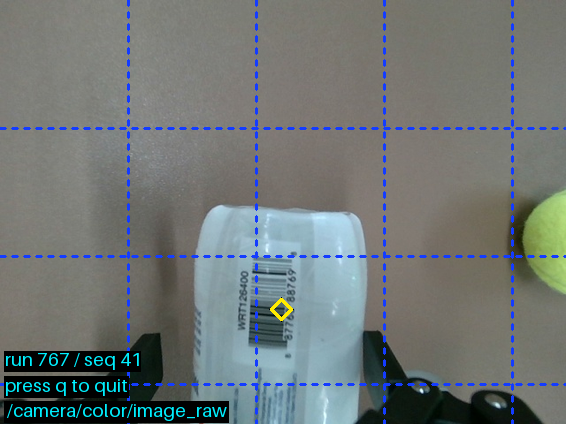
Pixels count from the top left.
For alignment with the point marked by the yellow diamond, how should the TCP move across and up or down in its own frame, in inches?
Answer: right by 0.4 inches; up by 1.2 inches
